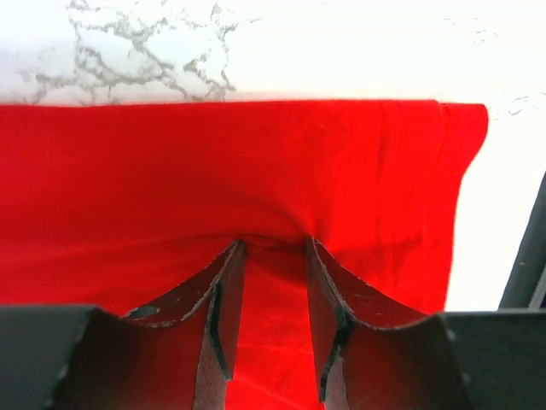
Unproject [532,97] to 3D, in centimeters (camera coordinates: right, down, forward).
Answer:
(9.7, -4.1, 12.6)

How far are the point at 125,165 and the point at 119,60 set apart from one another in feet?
0.122

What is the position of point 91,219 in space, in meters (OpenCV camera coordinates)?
(-0.075, 0.006, 0.134)

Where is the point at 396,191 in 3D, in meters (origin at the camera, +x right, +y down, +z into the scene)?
(0.049, -0.006, 0.139)

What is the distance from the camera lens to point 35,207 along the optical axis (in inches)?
5.12

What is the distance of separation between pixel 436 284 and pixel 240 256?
0.321ft

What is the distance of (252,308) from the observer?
0.155 m

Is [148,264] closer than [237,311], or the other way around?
[237,311]

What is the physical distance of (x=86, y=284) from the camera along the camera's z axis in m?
0.146

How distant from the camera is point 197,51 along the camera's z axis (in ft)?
0.379

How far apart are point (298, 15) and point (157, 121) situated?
2.43 inches

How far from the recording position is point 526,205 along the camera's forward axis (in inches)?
5.86

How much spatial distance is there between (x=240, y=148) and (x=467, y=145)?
90 mm

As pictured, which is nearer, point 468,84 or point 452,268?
point 468,84

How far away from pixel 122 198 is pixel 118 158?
16mm

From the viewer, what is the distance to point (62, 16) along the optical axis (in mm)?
109

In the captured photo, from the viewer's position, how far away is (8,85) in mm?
119

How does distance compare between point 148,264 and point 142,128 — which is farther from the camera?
point 148,264

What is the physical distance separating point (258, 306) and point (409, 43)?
12.3cm

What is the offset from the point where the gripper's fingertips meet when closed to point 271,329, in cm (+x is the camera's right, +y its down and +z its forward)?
(-0.1, 4.0, 1.0)

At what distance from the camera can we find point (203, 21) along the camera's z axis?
0.111m

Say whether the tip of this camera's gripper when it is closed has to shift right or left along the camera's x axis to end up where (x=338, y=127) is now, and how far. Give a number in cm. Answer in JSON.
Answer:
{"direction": "right", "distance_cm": 2.5}

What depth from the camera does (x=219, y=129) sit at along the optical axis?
0.408 feet

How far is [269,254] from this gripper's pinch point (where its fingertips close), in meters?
0.004

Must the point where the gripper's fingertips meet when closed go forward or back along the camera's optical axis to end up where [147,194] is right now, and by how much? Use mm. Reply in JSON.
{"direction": "back", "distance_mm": 18}
